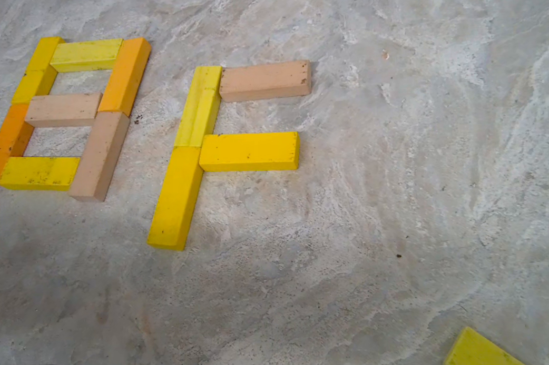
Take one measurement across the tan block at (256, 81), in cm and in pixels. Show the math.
True size: about 9.2 cm
Endpoints: (219, 85), (310, 77)
Size in the image = sqrt((310 - 219)^2 + (85 - 77)^2) = 91 px
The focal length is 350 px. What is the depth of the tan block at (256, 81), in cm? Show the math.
Depth = focal length * true size / size in the image = 350 * 9.2 / 91 = 35.4 cm
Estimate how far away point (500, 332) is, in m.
0.244
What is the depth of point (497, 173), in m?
0.285
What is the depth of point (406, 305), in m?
0.261
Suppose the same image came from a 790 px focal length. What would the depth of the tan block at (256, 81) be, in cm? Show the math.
Depth = focal length * true size / size in the image = 790 * 9.2 / 91 = 79.9 cm
